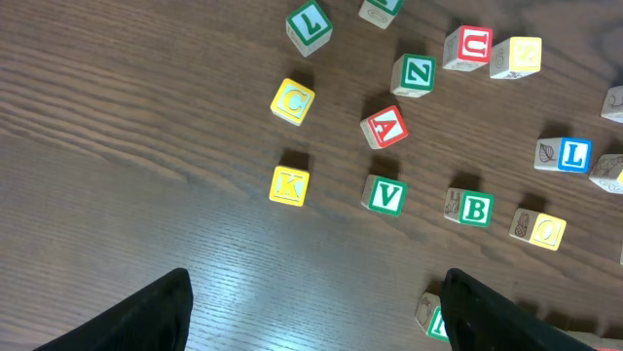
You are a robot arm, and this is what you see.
Sideways bump of the red-lettered cube at column 384, row 127 with the gripper: leading edge is left or right, camera view? Format: JSON Answer: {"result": "right"}
If the column index for the red-lettered cube at column 384, row 127 were accidentally copied from the yellow block at column 290, row 179, would it be too large or too small, with columns numbered left to right? Format: JSON Answer: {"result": "too small"}
If you convert top-origin pixel y to y-up coordinates using y' = height - y, which has the smaller y', the red-lettered cube at column 384, row 127 or the small wooden cube at column 414, row 66? Format: JSON Answer: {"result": "the red-lettered cube"}
To measure how far the small wooden cube at column 414, row 66 is from the gripper, holding the tape's zero end at the gripper, which way would the tape run as seen from the camera, right or left? Format: JSON Answer: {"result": "right"}
Measuring distance in pixels from the image's bottom edge, which of the yellow block at column 290, row 179 or the small wooden cube at column 414, row 66 is closer? Format: JSON Answer: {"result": "the yellow block"}
If a scanner moves across this frame left to right, which of the yellow cube at column 290, row 105 or the small wooden cube at column 414, row 66 gets scanned earlier? Format: JSON Answer: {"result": "the yellow cube"}
